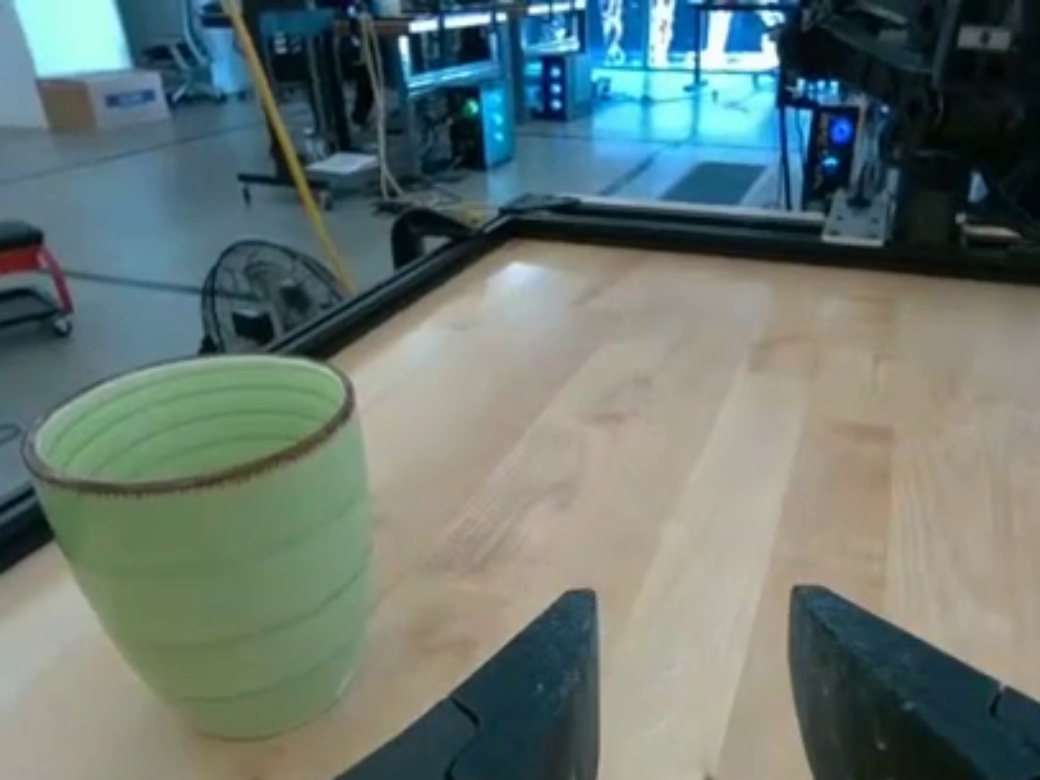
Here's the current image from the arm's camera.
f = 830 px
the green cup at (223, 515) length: 5 inches
